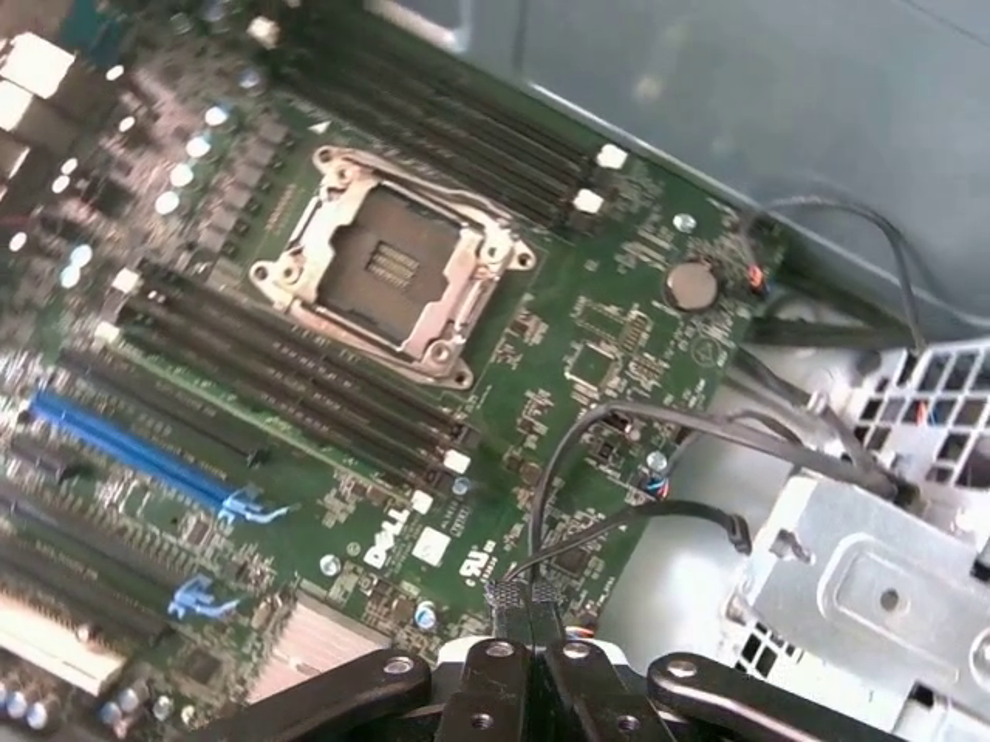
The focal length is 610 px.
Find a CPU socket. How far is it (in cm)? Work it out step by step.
Location: (390, 269)
Endpoints: (303, 216), (482, 306)
Size in pixels = √((482 - 303)² + (306 - 216)²) = 200 px
Real size ≈ 8.3 cm
Distance = focal length × real size / size in pixels = 610 × 8.3 / 200 = 25.3 cm
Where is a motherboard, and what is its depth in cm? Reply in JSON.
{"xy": [325, 279], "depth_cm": 25.0}
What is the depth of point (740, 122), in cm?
20.8
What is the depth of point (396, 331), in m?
0.250
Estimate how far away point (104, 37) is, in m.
0.252
